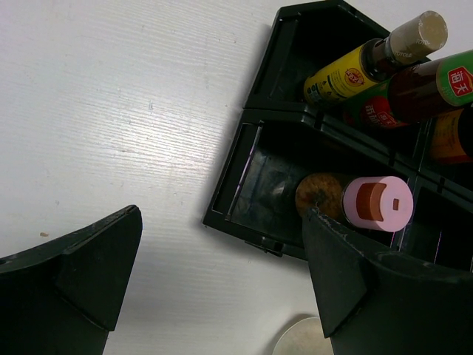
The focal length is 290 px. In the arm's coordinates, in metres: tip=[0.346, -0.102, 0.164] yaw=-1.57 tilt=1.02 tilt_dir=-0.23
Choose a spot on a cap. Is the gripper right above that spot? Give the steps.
Cap: pixel (378, 203)
Spot straight below the gripper: (174, 209)
Offset right in the image ≈ 0.147 m
Offset up in the image ≈ 0.006 m
Image right, in the arm's axes = (cos(yaw), sin(yaw)) = (cos(-1.57), sin(-1.57)) = (0.001, -1.000)
Image up, in the arm's axes = (-sin(yaw), cos(yaw)) = (1.000, 0.001)
Move = offset right × image right + offset up × image up = 0.147 × (0.001, -1.000) + 0.006 × (1.000, 0.001) = (0.006, -0.147) m
Target = tip + move = (0.346, -0.102) + (0.006, -0.147) = (0.352, -0.249) m
Distance to move = √(0.006² + (-0.147)²) = 0.147 m
Lined up (within 0.02 m)? 0.147 ≥ 0.02, so no
